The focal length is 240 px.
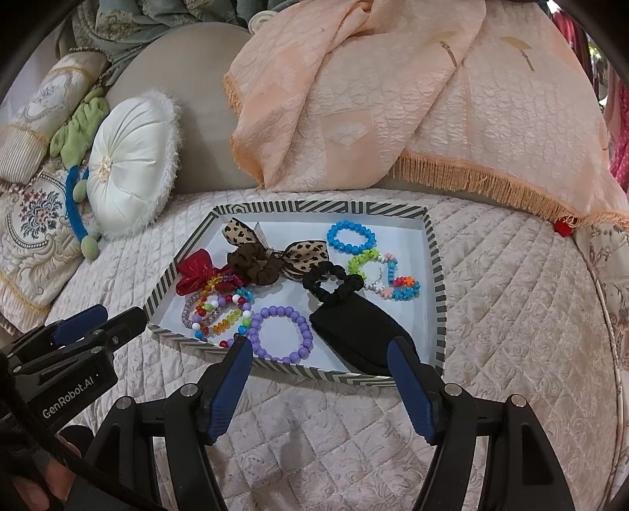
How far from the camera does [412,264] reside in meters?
0.275

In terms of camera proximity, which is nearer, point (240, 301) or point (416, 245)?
point (240, 301)

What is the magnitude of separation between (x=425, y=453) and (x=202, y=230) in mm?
396

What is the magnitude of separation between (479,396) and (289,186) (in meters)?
0.436

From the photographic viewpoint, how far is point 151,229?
0.449 meters

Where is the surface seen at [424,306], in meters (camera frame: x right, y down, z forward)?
(0.113, 0.028, 0.235)

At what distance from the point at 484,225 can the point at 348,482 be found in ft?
1.238

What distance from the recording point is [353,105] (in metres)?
0.307

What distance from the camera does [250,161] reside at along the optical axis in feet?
1.378

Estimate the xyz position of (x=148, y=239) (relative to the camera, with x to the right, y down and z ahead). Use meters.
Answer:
(-0.361, -0.086, 0.426)

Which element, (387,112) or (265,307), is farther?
(387,112)

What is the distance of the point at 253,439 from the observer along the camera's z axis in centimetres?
17.1

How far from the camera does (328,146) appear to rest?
1.197 ft

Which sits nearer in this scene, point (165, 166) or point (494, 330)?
point (494, 330)

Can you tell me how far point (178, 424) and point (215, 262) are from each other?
29.8 centimetres

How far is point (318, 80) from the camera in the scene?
0.305 meters

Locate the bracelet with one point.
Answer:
(281, 334)

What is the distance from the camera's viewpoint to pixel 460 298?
0.235 meters
